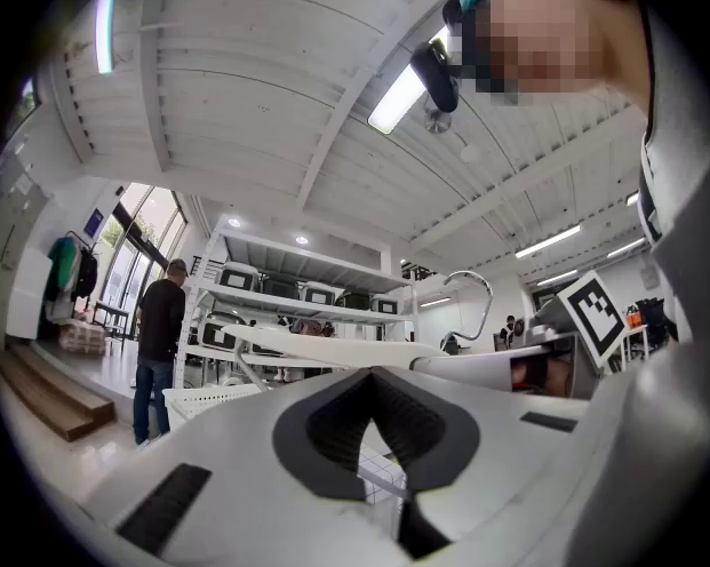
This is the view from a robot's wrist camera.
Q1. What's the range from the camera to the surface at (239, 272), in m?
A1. The surface at (239, 272) sits about 1.143 metres away.

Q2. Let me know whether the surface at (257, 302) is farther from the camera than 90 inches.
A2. No.

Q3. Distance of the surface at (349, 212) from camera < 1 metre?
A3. No.

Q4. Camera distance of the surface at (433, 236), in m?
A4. It's roughly 2.437 metres from the lens.

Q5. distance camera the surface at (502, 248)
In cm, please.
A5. The surface at (502, 248) sits about 273.2 centimetres away.

